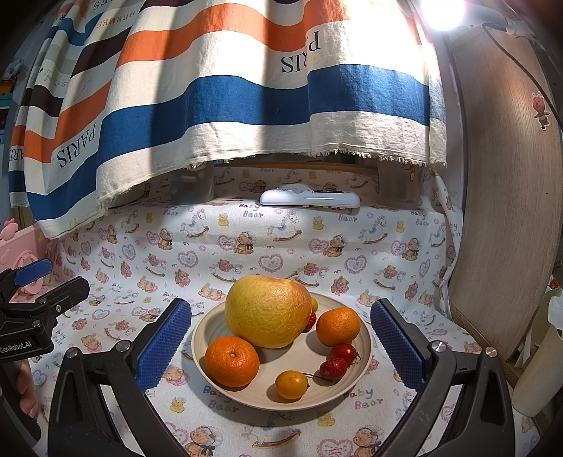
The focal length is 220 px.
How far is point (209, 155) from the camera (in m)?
0.225
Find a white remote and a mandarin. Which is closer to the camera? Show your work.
White remote: at (278, 197), depth ≈ 29.5 cm
Mandarin: at (231, 359), depth ≈ 16.0 cm
Depths: 16.0 < 29.5
Closer: mandarin
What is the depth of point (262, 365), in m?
0.195
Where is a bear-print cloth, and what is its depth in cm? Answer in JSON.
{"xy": [151, 252], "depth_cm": 31.9}
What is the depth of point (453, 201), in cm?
28.4
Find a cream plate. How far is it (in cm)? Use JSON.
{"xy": [303, 356], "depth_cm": 20.8}
